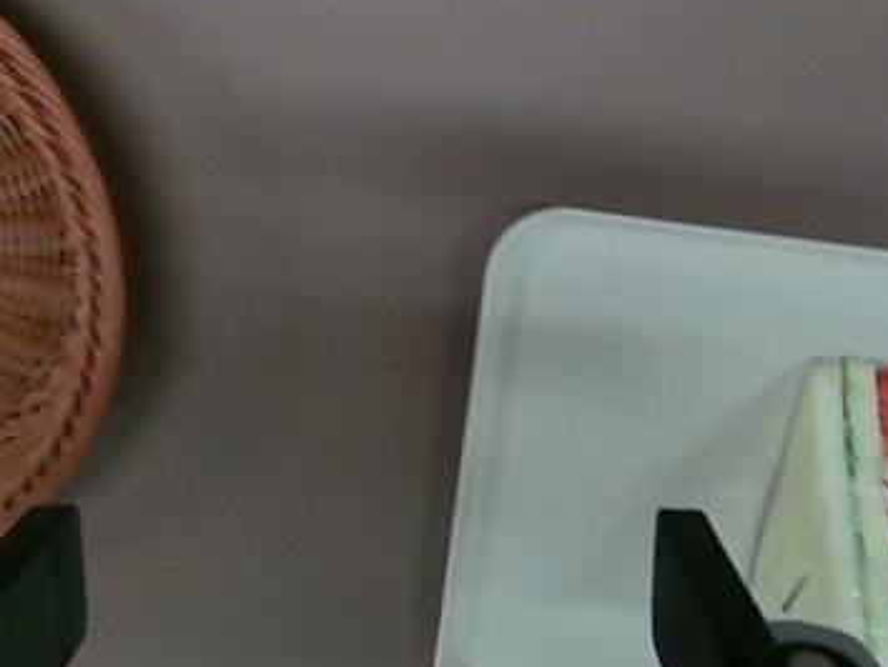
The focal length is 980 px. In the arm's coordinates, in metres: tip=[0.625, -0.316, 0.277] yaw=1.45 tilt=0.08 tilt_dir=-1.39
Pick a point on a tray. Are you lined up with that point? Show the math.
Tray: at (645, 347)
Spot straight below the gripper: (467, 210)
Gap right in the picture ≈ 0.079 m
Gap up in the picture ≈ -0.062 m
Picture right, in the arm's axes = (cos(yaw), sin(yaw)) = (cos(1.45), sin(1.45)) = (0.121, 0.993)
Picture up, in the arm's axes = (-sin(yaw), cos(yaw)) = (-0.993, 0.121)
Move = gap right * picture right + gap up * picture up = 0.079 * (0.121, 0.993) + (-0.062) * (-0.993, 0.121) = (0.071, 0.071) m
Goal = tip + move = (0.625, -0.316) + (0.071, 0.071) = (0.696, -0.245) m
Distance to move = sqrt(0.071^2 + 0.071^2) = 0.100 m
Lined up (within 0.02 m)? 0.100 >= 0.02, so no
